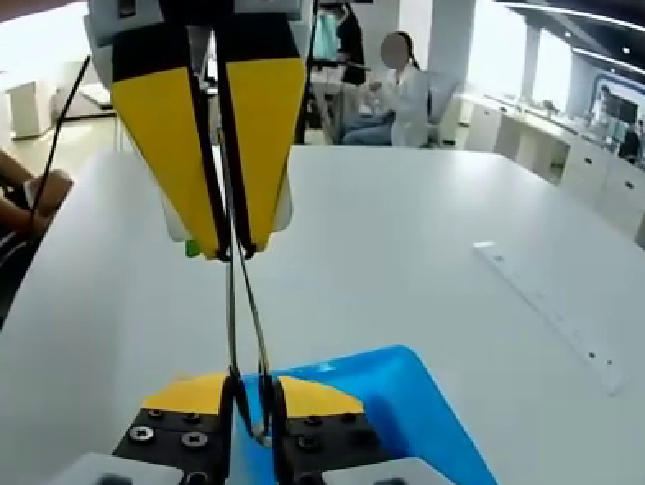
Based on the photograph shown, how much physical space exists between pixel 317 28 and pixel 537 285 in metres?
1.746

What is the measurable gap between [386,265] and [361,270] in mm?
35

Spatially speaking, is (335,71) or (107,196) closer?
(107,196)

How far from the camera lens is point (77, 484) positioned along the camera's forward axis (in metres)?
0.040

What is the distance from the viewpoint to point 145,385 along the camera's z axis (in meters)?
0.217

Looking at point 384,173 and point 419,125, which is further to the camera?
point 419,125

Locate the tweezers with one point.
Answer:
(238, 329)

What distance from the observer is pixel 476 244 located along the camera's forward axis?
0.477 m

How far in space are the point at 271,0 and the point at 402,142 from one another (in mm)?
2132

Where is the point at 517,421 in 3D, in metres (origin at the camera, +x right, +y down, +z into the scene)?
(0.173, 0.150, 0.233)

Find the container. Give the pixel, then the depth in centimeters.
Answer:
(416, 428), 20.7 centimeters

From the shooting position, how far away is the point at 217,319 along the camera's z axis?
0.957 ft

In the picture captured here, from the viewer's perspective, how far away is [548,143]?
247.5 centimetres

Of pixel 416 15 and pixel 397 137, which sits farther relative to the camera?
pixel 416 15

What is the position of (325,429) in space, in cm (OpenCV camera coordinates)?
(0.3, 4.7, 7.9)

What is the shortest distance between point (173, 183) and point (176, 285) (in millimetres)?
276

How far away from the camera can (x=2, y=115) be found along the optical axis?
2.021m

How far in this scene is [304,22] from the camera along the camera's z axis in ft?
0.309

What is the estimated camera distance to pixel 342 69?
214.4 cm
